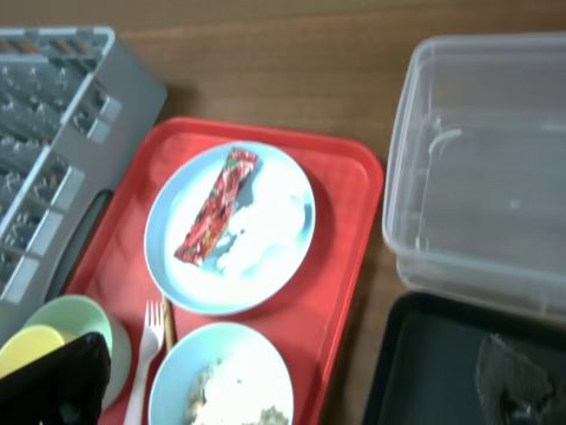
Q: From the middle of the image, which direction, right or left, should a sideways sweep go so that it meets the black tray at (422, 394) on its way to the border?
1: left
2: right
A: 2
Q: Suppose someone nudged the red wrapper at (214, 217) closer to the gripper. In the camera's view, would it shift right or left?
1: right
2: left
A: 1
